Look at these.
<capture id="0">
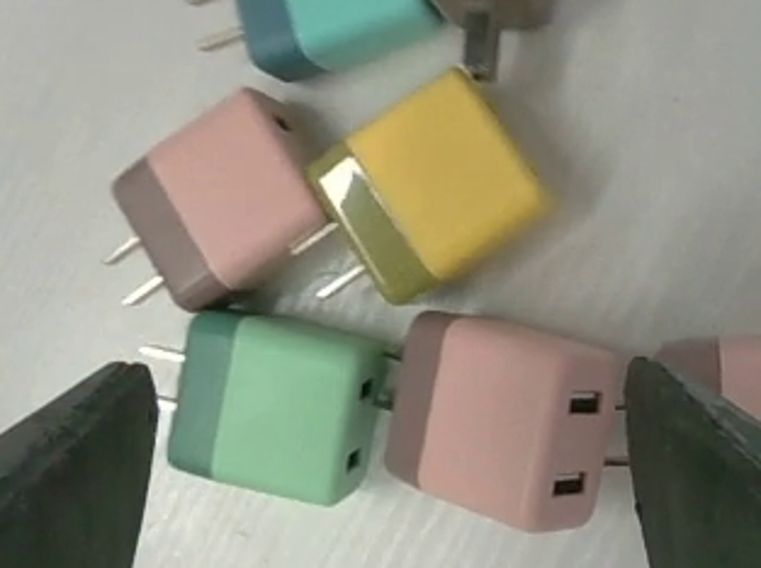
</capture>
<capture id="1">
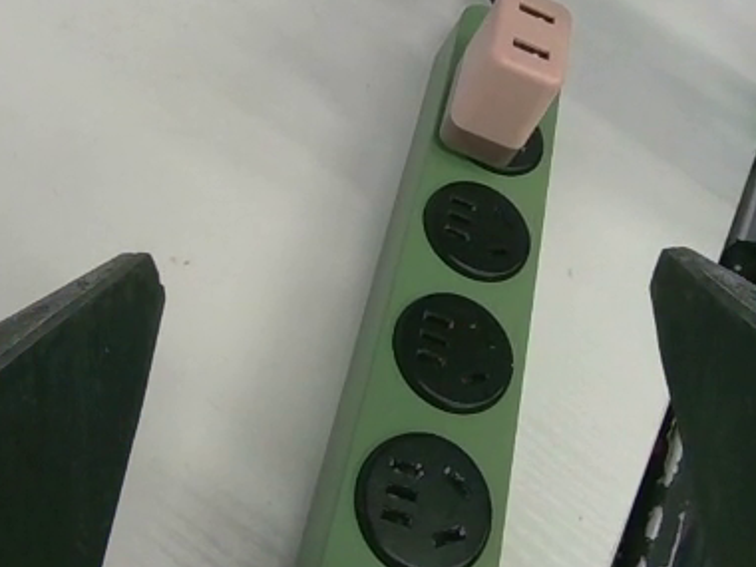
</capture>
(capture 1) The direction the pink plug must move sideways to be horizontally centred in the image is left.
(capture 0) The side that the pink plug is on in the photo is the right.
